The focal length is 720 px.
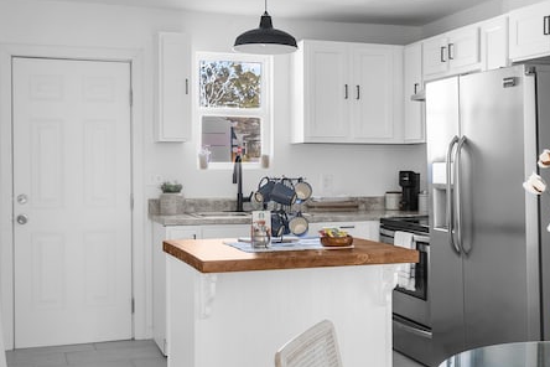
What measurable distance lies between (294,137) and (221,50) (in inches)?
35.9

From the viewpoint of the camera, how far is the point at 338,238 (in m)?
3.29

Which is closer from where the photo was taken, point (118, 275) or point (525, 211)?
point (525, 211)

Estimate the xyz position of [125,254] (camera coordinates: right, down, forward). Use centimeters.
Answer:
(-114, 54, 557)

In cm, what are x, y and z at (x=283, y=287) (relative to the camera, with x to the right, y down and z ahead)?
(4, 46, 324)

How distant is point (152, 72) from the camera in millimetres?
5593

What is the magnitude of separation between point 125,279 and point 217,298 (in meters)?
2.60

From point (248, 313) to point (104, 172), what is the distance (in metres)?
2.69

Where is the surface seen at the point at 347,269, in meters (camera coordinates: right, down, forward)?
(0.33, 0.40, 3.34)

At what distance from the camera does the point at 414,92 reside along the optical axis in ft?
19.0

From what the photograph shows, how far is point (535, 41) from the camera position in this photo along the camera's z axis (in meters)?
4.29

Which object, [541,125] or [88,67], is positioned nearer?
[541,125]

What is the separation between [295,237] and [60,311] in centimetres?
255

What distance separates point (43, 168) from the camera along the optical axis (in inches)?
211

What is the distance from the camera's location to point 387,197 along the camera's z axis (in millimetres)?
6116

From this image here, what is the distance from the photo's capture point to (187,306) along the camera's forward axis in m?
3.28

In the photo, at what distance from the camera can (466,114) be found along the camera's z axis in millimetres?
4155

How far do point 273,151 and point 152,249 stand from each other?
1.25m

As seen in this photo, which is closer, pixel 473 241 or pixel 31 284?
pixel 473 241

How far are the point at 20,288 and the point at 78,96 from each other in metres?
1.47

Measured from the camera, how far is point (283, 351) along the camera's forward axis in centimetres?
176
